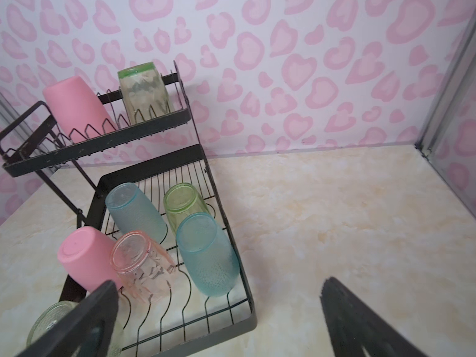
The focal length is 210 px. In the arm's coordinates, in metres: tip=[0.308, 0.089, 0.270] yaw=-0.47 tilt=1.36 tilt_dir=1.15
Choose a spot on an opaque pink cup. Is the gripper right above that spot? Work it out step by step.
Opaque pink cup: at (86, 248)
Spot straight below the gripper: below the image
Gap right in the image ≈ -0.229 m
Gap up in the image ≈ 0.128 m
Image right, in the arm's axes = (cos(yaw), sin(yaw)) = (cos(-0.47), sin(-0.47)) = (0.892, -0.453)
Image up, in the arm's axes = (-sin(yaw), cos(yaw)) = (0.453, 0.892)
Move = gap right × image right + gap up × image up = -0.229 × (0.892, -0.453) + 0.128 × (0.453, 0.892) = (-0.146, 0.218) m
Goal = tip + move = (0.308, 0.089) + (-0.146, 0.218) = (0.162, 0.307) m
Distance to move = √((-0.146)² + 0.218²) = 0.262 m
Lined up (within 0.02 m)? 0.262 ≥ 0.02, so no
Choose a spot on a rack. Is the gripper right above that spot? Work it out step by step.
Rack: at (177, 326)
Spot straight below the gripper: below the image
Gap right in the image ≈ -0.115 m
Gap up in the image ≈ 0.059 m
Image right, in the arm's axes = (cos(yaw), sin(yaw)) = (cos(-0.47), sin(-0.47)) = (0.892, -0.453)
Image up, in the arm's axes = (-sin(yaw), cos(yaw)) = (0.453, 0.892)
Move = gap right × image right + gap up × image up = -0.115 × (0.892, -0.453) + 0.059 × (0.453, 0.892) = (-0.076, 0.105) m
Goal = tip + move = (0.308, 0.089) + (-0.076, 0.105) = (0.232, 0.194) m
Distance to move = √((-0.076)² + 0.105²) = 0.130 m
Lined up (within 0.02 m)? 0.130 ≥ 0.02, so no
